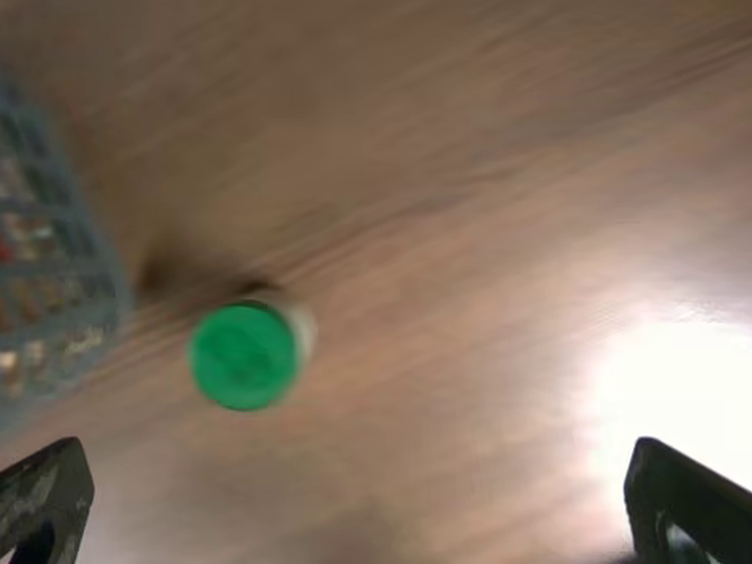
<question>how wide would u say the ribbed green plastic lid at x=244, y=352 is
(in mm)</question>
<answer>Roughly 64mm</answer>
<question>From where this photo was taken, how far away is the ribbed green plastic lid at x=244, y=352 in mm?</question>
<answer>Roughly 307mm</answer>
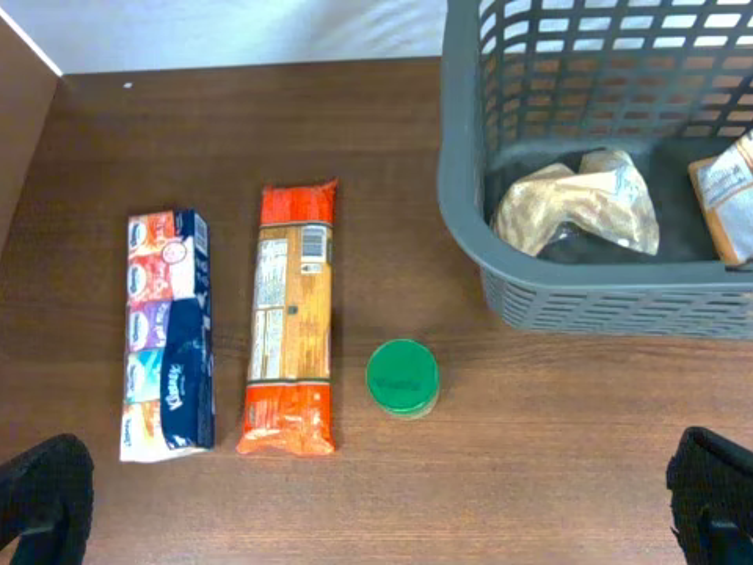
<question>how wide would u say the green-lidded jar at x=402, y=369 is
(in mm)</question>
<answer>Roughly 64mm</answer>
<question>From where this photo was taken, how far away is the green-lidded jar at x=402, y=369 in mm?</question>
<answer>Roughly 461mm</answer>
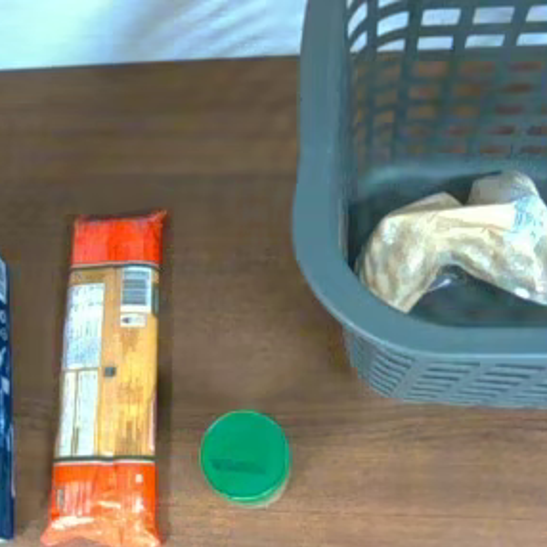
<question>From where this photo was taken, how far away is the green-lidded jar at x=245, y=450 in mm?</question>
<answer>Roughly 453mm</answer>
